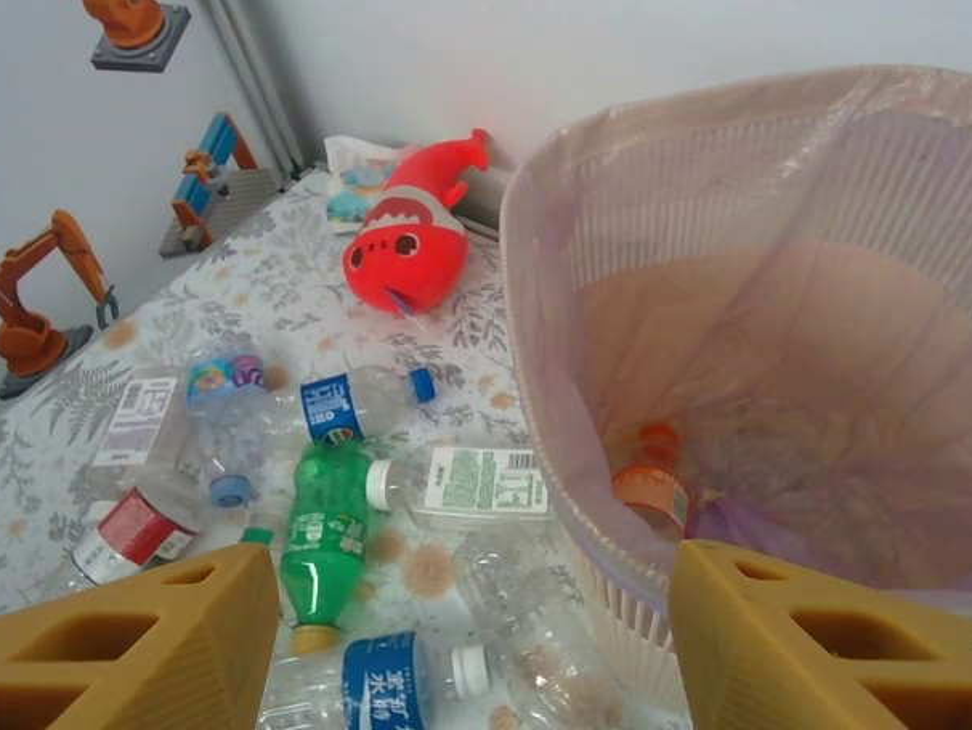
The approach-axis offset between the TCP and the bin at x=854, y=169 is 26.9 centimeters.
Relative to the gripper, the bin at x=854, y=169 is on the right.
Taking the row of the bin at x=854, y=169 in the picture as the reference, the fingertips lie below it.
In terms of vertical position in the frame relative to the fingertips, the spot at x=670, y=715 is further down.
